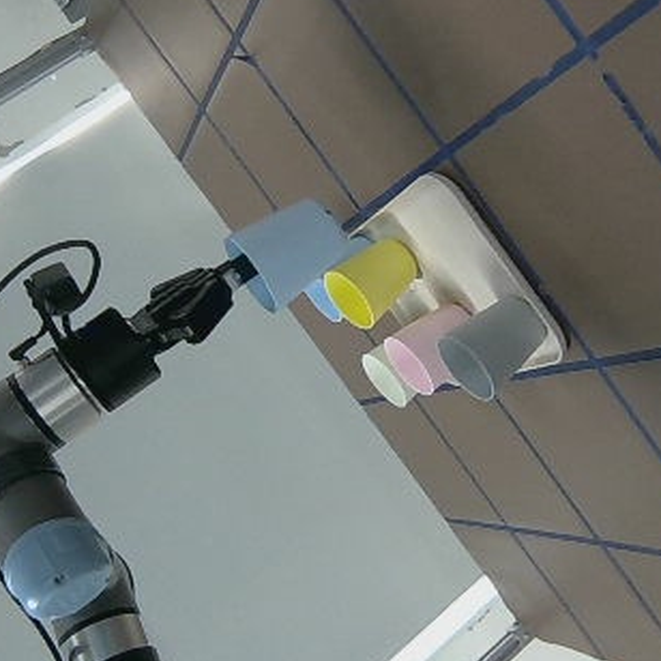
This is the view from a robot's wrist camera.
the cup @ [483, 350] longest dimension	10.4cm
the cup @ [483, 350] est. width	6.4cm
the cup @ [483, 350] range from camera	91.6cm
